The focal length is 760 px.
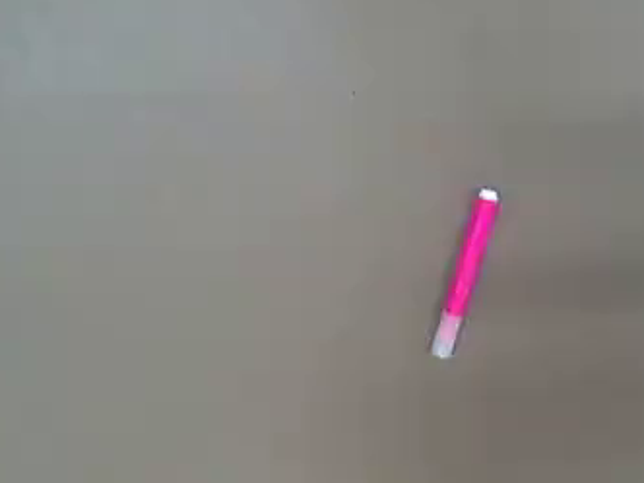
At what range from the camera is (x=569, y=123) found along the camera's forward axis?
21.07 inches

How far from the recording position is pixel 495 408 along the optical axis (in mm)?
583

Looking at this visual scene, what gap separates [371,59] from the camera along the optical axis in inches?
21.28

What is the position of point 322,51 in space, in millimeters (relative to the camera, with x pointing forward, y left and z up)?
(543, -3, 131)

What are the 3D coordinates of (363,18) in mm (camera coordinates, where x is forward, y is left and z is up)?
(536, -31, 152)

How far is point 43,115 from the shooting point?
0.57 m

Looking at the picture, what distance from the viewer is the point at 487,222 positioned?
545mm

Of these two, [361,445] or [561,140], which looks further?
[361,445]

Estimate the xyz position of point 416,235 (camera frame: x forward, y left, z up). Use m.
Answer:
(0.561, -0.071, 0.004)

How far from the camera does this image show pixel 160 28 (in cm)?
55.1

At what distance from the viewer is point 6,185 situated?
58.3cm

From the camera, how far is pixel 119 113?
56.5cm

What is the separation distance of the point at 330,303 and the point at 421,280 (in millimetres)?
72

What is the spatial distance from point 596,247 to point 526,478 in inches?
7.91

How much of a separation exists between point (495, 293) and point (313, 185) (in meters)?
0.16

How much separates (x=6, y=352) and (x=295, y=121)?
287 millimetres

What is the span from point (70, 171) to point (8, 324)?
13.1 centimetres

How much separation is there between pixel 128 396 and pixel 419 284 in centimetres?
24.6

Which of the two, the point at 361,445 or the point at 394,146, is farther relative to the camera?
the point at 361,445

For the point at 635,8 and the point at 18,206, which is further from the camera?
the point at 18,206

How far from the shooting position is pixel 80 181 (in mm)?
578
